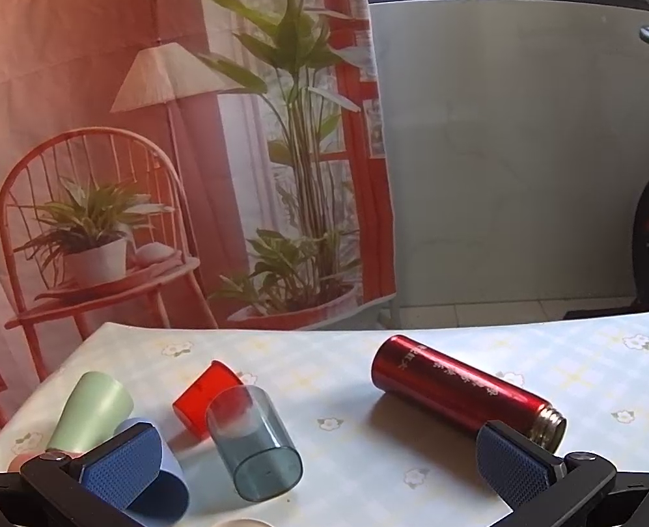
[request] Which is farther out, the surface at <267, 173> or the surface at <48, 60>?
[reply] the surface at <267, 173>
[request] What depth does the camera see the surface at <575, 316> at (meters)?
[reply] 1.409 m
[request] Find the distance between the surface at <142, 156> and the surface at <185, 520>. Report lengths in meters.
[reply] 0.762 m
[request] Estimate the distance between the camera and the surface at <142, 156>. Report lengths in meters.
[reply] 0.941 m
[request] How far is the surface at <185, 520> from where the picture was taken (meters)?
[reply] 0.379 m
